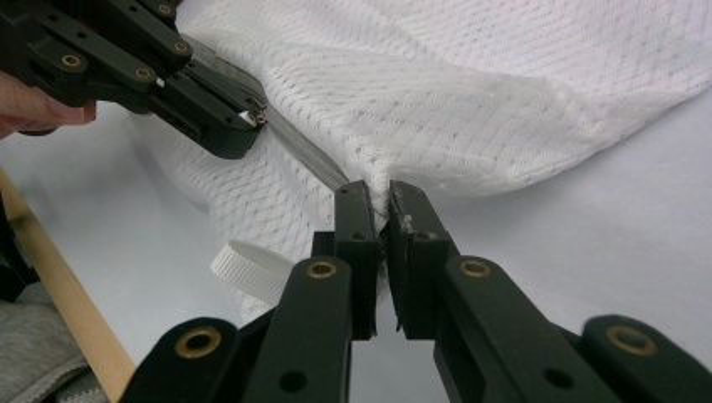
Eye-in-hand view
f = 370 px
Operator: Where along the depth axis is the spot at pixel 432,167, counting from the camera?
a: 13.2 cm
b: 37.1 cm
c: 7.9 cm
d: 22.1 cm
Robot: a
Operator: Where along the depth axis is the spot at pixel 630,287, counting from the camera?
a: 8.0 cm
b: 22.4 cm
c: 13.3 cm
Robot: c
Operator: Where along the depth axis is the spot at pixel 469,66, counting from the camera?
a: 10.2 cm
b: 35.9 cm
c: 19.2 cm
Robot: c
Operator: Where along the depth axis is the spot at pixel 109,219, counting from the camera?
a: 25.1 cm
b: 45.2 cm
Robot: a
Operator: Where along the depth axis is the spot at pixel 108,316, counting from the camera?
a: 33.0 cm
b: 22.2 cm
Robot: b
